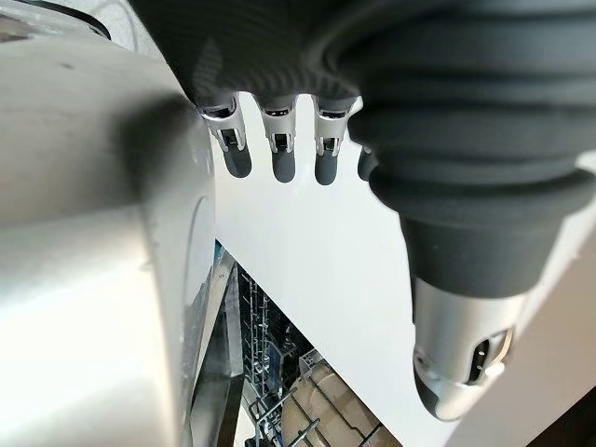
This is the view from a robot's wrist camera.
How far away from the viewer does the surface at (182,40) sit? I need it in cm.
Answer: 7.4 cm
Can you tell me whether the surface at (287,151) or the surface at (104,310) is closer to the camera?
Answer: the surface at (104,310)
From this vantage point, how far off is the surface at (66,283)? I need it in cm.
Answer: 6.8 cm
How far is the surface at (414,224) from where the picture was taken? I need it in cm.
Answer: 6.5 cm
